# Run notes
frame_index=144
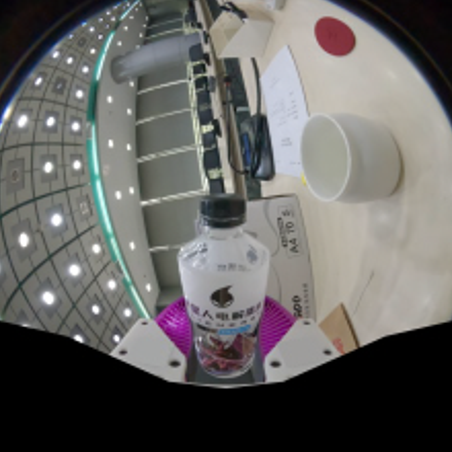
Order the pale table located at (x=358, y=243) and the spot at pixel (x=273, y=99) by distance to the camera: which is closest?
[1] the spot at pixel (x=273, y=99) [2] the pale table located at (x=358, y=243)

2

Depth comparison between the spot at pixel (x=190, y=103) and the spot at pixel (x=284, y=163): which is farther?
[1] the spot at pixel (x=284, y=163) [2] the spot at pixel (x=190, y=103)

2

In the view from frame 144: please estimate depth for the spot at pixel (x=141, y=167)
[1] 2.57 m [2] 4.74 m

2

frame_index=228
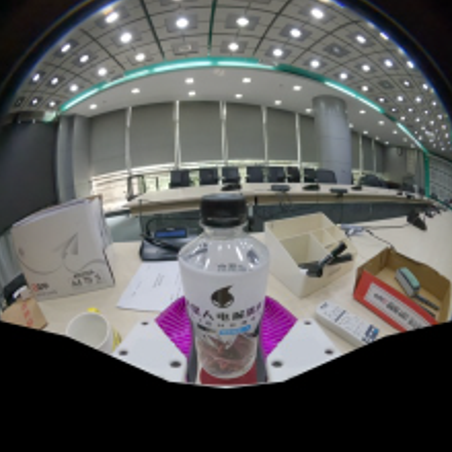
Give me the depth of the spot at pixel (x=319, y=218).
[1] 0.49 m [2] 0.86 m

1

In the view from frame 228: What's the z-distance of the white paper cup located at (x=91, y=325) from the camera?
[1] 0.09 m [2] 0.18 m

2

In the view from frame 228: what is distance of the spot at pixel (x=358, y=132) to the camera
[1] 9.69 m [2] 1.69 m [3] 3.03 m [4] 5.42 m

4

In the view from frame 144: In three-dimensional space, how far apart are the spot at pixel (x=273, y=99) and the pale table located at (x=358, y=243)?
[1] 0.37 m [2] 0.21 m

1

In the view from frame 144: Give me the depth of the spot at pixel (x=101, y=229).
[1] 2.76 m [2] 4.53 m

1

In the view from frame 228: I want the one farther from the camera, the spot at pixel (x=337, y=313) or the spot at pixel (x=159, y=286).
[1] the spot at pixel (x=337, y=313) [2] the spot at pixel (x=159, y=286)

2

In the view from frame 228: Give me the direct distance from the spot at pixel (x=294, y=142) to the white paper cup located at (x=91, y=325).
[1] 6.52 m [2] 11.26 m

1

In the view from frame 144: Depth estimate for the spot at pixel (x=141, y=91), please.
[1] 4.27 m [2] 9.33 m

1

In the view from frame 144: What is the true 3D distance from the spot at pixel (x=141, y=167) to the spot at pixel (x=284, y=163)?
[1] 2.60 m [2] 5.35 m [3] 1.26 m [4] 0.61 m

2

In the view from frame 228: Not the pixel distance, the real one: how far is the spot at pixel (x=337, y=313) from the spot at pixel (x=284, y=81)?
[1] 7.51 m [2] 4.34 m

2

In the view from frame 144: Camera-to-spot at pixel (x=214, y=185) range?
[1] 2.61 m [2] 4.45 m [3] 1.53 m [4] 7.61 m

2

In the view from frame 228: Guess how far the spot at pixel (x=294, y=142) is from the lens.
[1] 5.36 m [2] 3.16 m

1

